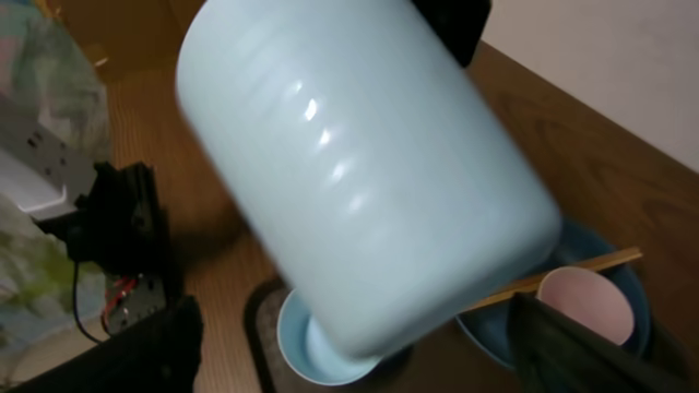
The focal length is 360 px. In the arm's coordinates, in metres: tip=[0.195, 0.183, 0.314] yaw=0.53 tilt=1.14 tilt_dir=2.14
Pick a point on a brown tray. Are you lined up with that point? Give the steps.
Brown tray: at (445, 366)
Going straight down, the gripper lands at: (345, 324)
Error right in the image ≈ 0.074 m
Error up in the image ≈ 0.073 m, ignoring height (the point only appears below the landing spot because of the viewpoint)
Image right, in the arm's axes = (cos(yaw), sin(yaw)) = (cos(0.53), sin(0.53)) = (0.863, 0.506)
Image up, in the arm's axes = (-sin(yaw), cos(yaw)) = (-0.506, 0.863)
Move = error right * image right + error up * image up = 0.074 * (0.863, 0.506) + 0.073 * (-0.506, 0.863) = (0.027, 0.100) m
New position = tip + move = (0.195, 0.183) + (0.027, 0.100) = (0.222, 0.283) m
Distance to move = sqrt(0.027^2 + 0.100^2) = 0.104 m
Lined up (within 0.02 m)? 0.104 >= 0.02, so no
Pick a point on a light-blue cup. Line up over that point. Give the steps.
Light-blue cup: at (319, 364)
Going straight down, the gripper lands at: (345, 324)
Error right in the image ≈ -0.062 m
Error up in the image ≈ 0.077 m, ignoring height (the point only appears below the landing spot because of the viewpoint)
Image right, in the arm's axes = (cos(yaw), sin(yaw)) = (cos(0.53), sin(0.53)) = (0.863, 0.506)
Image up, in the arm's axes = (-sin(yaw), cos(yaw)) = (-0.506, 0.863)
Move = error right * image right + error up * image up = -0.062 * (0.863, 0.506) + 0.077 * (-0.506, 0.863) = (-0.092, 0.035) m
New position = tip + move = (0.195, 0.183) + (-0.092, 0.035) = (0.103, 0.218) m
Distance to move = sqrt((-0.092)^2 + 0.035^2) = 0.098 m
Lined up already (within 0.02 m)? 0.098 >= 0.02, so no
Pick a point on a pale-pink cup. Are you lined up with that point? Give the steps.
Pale-pink cup: at (576, 290)
Going straight down, the gripper lands at: (345, 324)
Error right in the image ≈ 0.199 m
Error up in the image ≈ 0.118 m
Image right, in the arm's axes = (cos(yaw), sin(yaw)) = (cos(0.53), sin(0.53)) = (0.863, 0.506)
Image up, in the arm's axes = (-sin(yaw), cos(yaw)) = (-0.506, 0.863)
Move = error right * image right + error up * image up = 0.199 * (0.863, 0.506) + 0.118 * (-0.506, 0.863) = (0.112, 0.203) m
New position = tip + move = (0.195, 0.183) + (0.112, 0.203) = (0.307, 0.386) m
Distance to move = sqrt(0.112^2 + 0.203^2) = 0.232 m
Lined up (within 0.02 m)? 0.232 >= 0.02, so no
